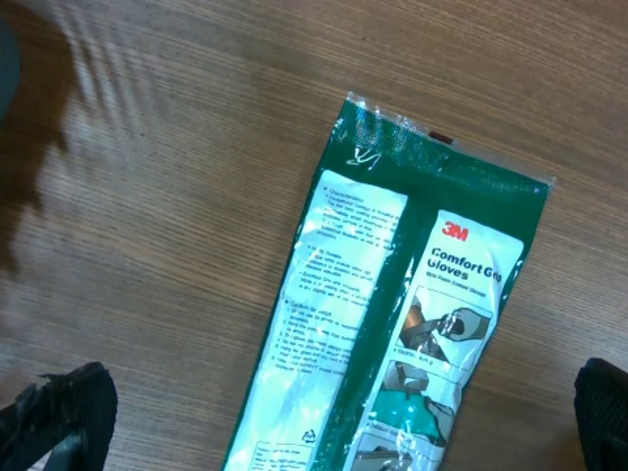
How far must the arm move sideways so the gripper is aligned with the long green glove package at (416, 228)? Use cm. Format: JSON Positive means right. Answer: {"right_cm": 3.6}
How far should the end effector advance along its axis to be level with the long green glove package? Use cm. Format: JSON Answer: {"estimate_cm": 15.3}
